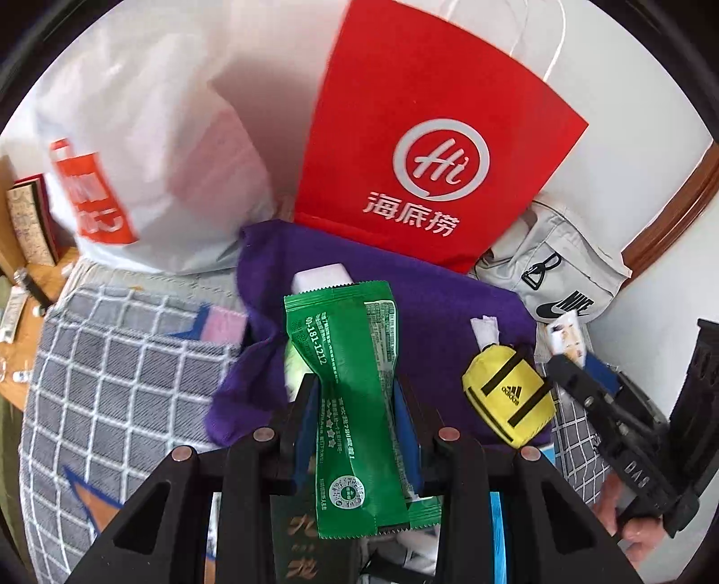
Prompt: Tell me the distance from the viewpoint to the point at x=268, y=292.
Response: Around 233 mm.

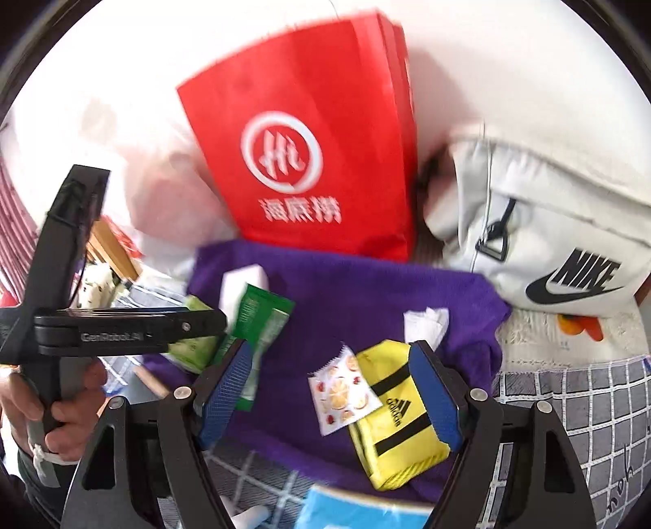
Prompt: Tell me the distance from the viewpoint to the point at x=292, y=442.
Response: Around 176 mm.

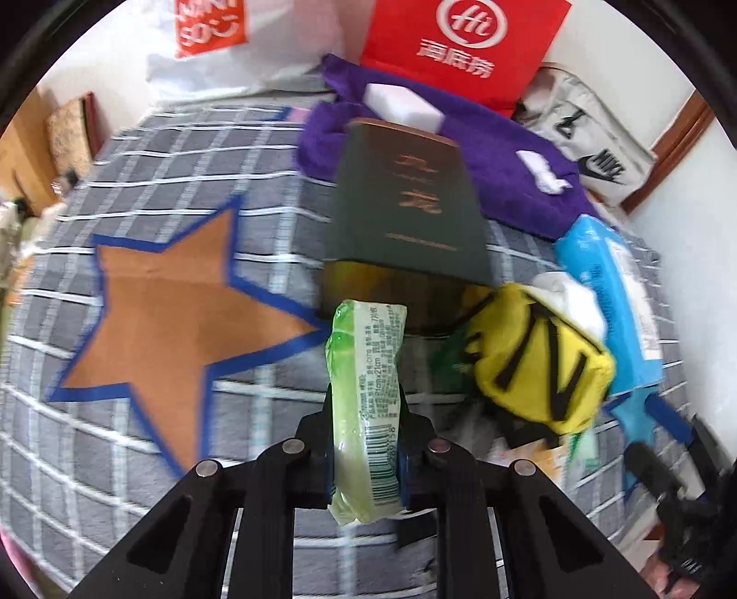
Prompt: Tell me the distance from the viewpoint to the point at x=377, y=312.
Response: Around 93 mm.

